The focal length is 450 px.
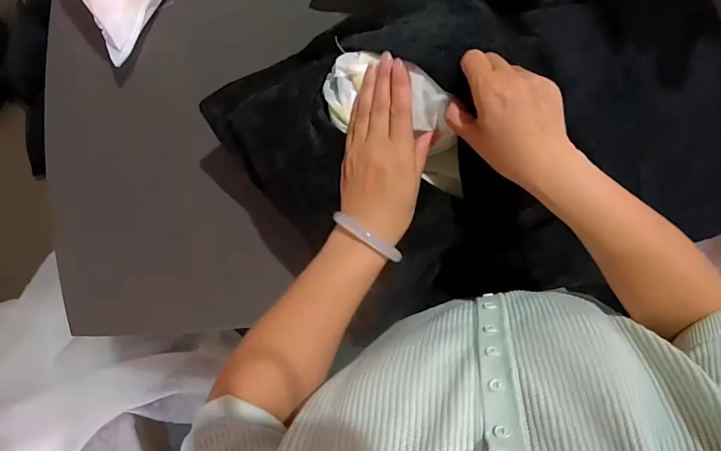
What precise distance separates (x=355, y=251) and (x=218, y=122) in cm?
23.9

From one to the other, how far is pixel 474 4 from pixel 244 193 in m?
0.350

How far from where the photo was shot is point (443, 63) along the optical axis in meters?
0.351

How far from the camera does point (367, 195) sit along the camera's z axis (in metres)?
0.375

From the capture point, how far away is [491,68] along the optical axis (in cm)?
32.5

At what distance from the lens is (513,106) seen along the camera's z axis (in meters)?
0.313

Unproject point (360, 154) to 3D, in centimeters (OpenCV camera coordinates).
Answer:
(0.0, -6.0, 37.7)

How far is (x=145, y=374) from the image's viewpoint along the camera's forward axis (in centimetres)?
116.5

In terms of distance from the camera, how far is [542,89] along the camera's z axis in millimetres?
318

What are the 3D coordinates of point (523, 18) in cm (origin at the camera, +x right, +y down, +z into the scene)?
(19.6, -24.4, 46.9)

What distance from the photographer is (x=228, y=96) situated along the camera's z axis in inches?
18.66

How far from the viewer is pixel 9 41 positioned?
117.3 centimetres

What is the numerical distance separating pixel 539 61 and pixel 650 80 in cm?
15.2

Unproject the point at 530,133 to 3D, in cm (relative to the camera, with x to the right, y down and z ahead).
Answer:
(12.7, -6.7, 31.5)

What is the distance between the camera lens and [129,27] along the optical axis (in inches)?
22.64
